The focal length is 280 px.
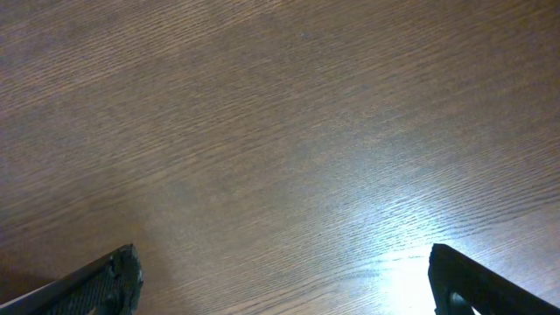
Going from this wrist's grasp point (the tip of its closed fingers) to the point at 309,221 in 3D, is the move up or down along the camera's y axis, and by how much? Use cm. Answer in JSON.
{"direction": "down", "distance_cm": 2.9}

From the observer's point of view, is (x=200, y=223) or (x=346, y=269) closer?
(x=200, y=223)

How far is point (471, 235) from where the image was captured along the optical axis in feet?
0.96

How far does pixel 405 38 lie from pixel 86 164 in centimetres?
30.9

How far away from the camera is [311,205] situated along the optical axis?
0.27 m

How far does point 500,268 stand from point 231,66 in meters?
0.35

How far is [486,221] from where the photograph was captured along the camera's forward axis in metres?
0.29

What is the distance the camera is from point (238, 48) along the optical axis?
9.70 inches

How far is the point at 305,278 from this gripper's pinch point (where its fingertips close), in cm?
21.3

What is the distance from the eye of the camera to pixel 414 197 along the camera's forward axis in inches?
11.10

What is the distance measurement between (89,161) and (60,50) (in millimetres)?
96

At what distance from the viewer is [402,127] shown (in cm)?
26.9

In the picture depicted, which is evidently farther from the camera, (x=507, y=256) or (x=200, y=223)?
(x=507, y=256)

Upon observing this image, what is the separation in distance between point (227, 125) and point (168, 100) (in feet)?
0.18

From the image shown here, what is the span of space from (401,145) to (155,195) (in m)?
0.24

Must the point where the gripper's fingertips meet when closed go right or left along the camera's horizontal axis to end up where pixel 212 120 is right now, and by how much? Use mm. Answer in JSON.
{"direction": "left", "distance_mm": 58}

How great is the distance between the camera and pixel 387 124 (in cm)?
26.8

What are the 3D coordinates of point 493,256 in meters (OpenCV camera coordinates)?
(0.232, 0.107, 0.301)

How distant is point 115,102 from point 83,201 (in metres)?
0.10

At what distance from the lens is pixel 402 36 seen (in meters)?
0.26

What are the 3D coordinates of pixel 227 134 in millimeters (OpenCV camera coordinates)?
(-46, -20, 257)

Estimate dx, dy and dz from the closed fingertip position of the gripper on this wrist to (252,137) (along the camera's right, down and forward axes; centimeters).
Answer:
(-2.3, -5.2, 16.5)

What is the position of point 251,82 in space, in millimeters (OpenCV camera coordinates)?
(-23, -65, 252)

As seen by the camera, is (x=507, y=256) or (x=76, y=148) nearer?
(x=76, y=148)

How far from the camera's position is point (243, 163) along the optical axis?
26.2 centimetres
